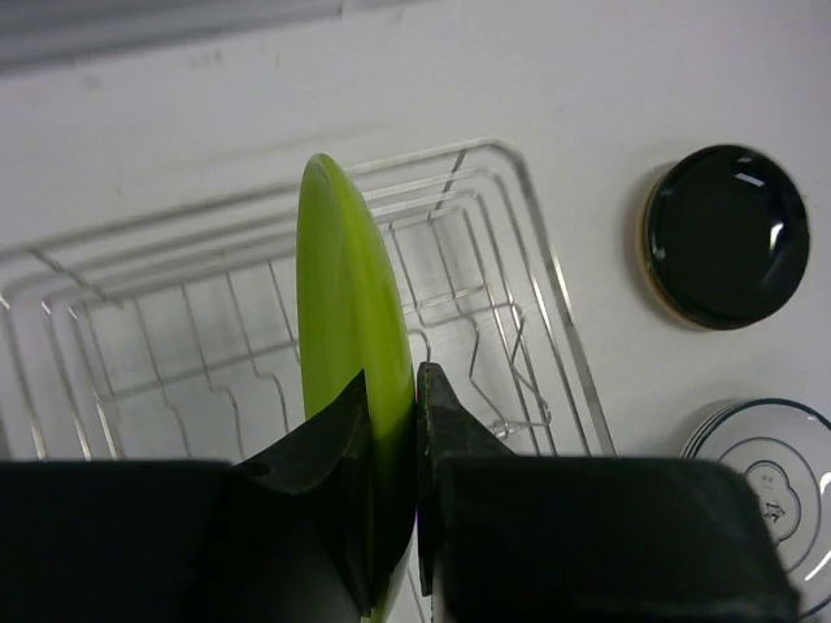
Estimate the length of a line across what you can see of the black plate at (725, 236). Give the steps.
True size ≈ 15.0 cm
Opposite edges: (725, 146), (725, 329)
Size in pixels = 329 - 146 = 183 px
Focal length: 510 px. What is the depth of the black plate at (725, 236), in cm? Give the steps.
Depth = focal length * true size / size in pixels = 510 * 15.0 / 183 = 41.8 cm
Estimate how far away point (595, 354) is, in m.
0.40
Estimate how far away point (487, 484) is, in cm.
3.3
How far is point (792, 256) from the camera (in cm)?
41.8
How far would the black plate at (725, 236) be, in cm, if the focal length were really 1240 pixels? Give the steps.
Depth = focal length * true size / size in pixels = 1240 * 15.0 / 183 = 101.6 cm
